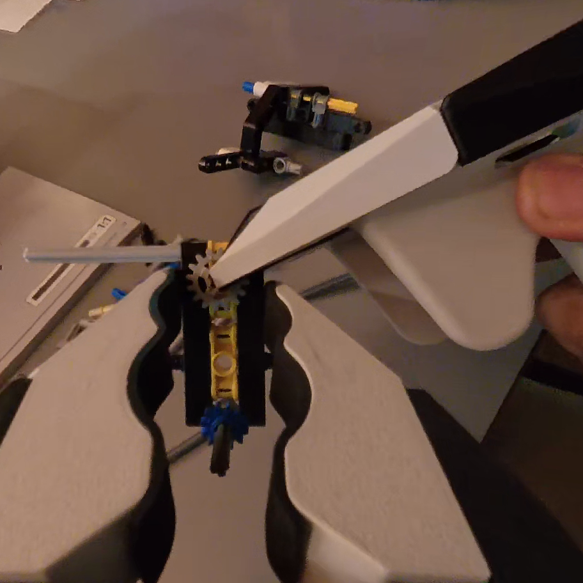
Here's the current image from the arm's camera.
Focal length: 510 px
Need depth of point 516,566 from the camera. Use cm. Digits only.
6.7
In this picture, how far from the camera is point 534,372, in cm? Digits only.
21.2
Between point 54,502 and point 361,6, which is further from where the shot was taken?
point 361,6
